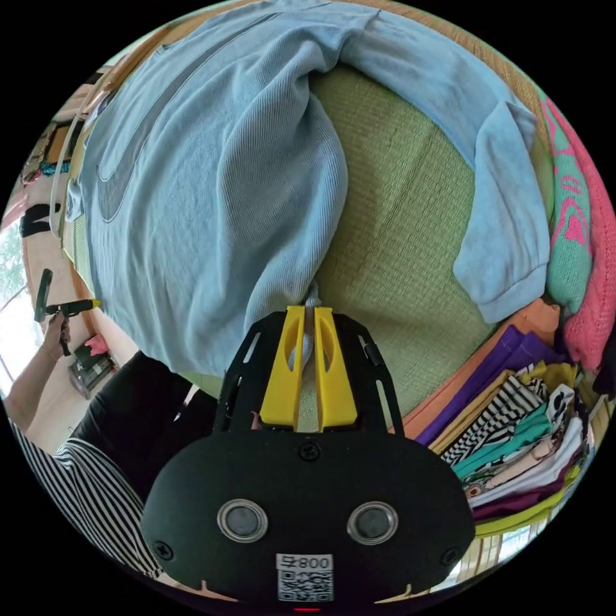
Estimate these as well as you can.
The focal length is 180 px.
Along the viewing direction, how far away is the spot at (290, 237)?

Looks like 12.3 cm.

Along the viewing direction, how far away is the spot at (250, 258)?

Looks like 13.2 cm.

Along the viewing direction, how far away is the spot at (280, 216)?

Looks like 11.5 cm.

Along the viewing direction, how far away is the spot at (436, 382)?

Looks like 15.7 cm.

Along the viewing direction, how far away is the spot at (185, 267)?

Looks like 15.6 cm.

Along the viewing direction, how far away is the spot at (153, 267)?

Looks like 16.1 cm.

